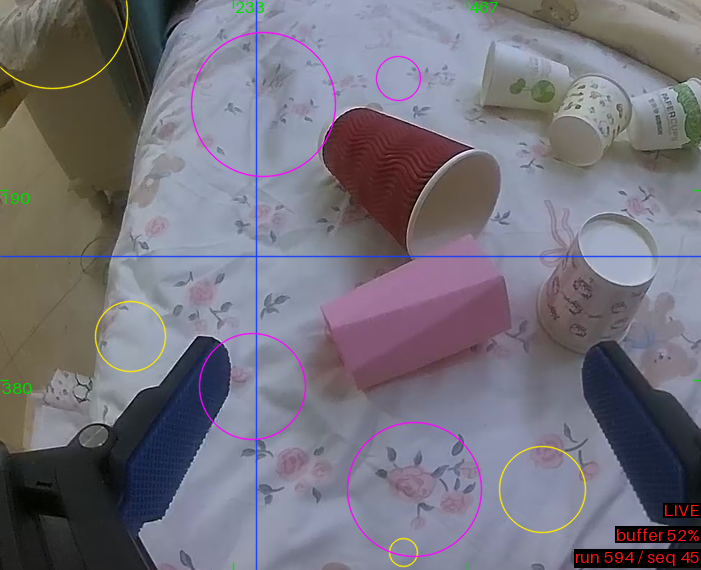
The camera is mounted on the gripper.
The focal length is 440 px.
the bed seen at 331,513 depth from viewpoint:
21.7 cm
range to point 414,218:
25.2 cm
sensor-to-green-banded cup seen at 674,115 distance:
29.7 cm
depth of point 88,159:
83.5 cm
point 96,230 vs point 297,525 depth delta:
79.6 cm
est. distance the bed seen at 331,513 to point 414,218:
17.4 cm
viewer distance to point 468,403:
24.7 cm
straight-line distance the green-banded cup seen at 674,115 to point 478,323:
28.4 cm
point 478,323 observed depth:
23.6 cm
